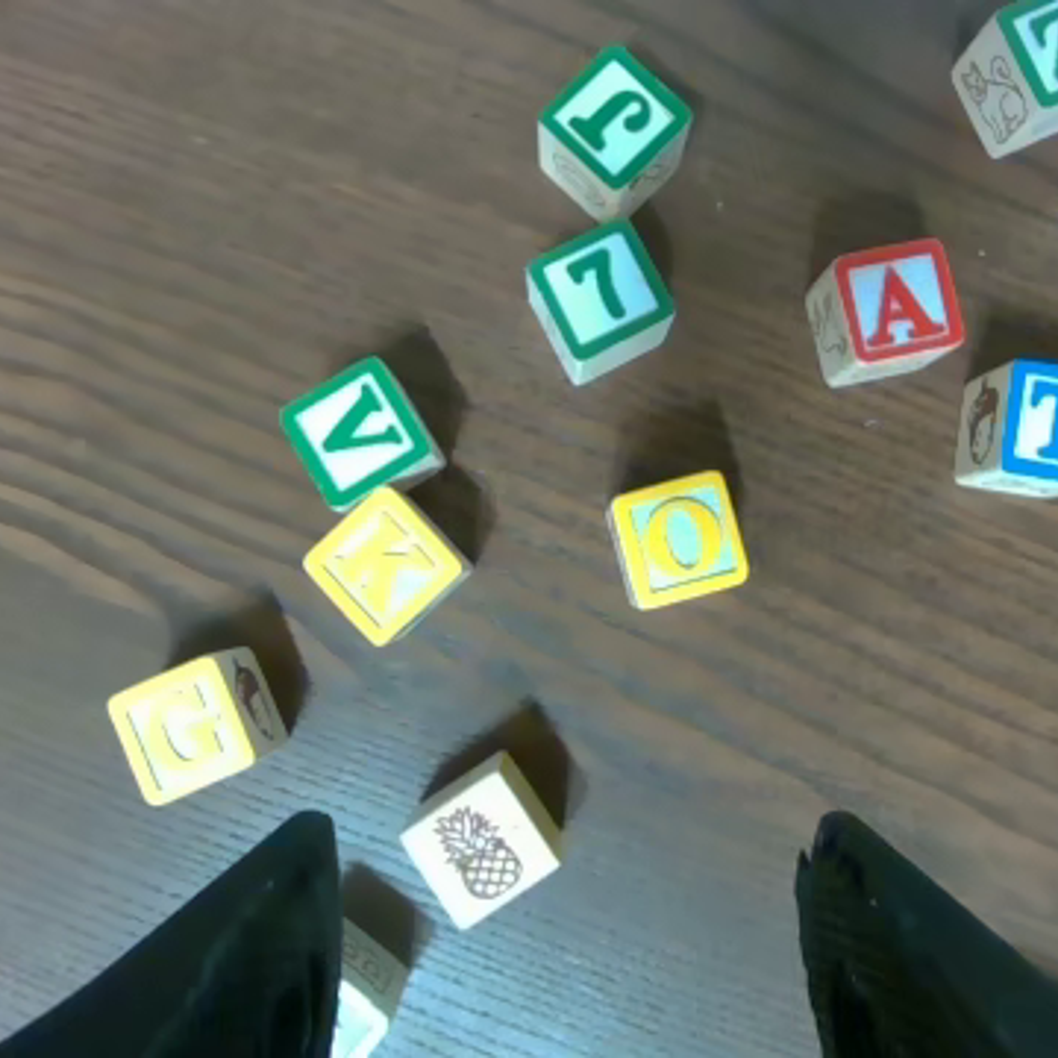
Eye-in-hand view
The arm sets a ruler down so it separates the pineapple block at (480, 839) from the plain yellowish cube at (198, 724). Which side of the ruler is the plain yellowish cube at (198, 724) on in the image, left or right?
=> Left.
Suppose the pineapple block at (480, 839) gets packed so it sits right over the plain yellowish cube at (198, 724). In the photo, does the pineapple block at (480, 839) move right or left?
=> Left.
